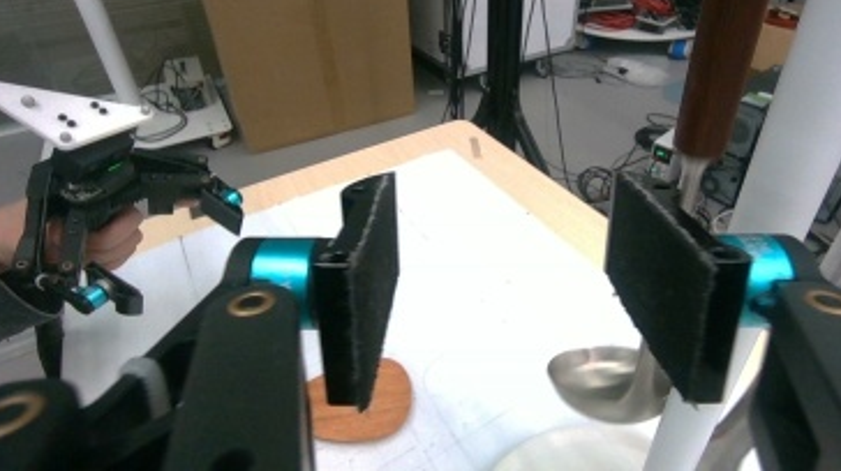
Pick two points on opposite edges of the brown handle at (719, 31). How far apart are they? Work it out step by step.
Real size ≈ 1.6 cm
Edge pixels: (699, 26), (757, 41)
Apparent size = √((757 − 699)² + (41 − 26)²) = 60 px
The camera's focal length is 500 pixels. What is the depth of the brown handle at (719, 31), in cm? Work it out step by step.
Depth = focal length × real size ÷ apparent size = 500 × 1.6 ÷ 60 = 13.3 cm
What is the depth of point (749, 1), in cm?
13.5
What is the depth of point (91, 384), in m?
0.45
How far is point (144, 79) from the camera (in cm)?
243.4
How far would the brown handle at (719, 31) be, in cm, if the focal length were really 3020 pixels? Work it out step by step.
Depth = focal length × real size ÷ apparent size = 3020 × 1.6 ÷ 60 = 80.5 cm
